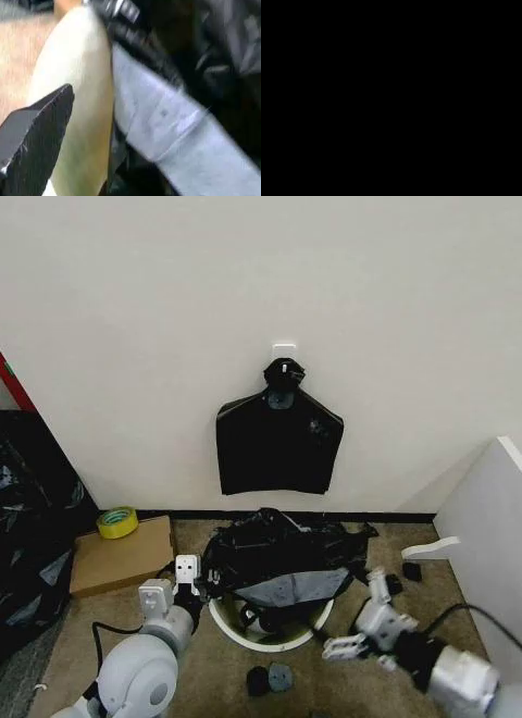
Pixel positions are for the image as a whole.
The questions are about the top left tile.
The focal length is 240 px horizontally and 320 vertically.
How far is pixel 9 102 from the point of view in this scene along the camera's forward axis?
0.59m

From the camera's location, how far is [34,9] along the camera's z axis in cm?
77.0

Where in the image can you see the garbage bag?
(226, 56)

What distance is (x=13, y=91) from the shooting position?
23.98 inches

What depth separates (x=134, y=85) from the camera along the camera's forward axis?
0.706ft

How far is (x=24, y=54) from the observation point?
26.63 inches

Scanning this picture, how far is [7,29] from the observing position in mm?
707

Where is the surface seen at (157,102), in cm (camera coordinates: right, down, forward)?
(2.2, 0.3, 19.9)

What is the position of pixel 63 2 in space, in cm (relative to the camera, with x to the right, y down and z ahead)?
(-20.4, -22.0, 74.2)

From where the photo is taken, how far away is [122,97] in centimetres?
21.7

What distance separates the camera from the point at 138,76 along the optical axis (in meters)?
0.22
